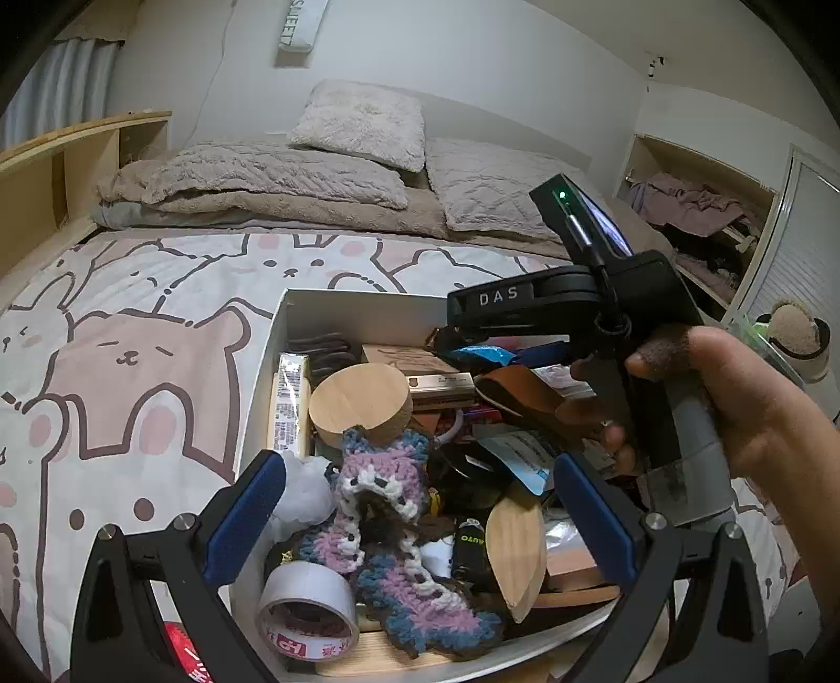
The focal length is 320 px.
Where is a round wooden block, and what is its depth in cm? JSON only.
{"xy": [359, 402], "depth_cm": 19.6}
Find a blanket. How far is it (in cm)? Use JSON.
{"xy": [294, 178], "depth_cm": 62.3}
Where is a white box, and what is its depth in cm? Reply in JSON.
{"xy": [273, 336], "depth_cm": 20.2}
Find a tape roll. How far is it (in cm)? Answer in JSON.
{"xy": [307, 612], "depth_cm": 11.5}
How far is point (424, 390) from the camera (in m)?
0.225
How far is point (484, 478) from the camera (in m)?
0.174
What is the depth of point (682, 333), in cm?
9.6
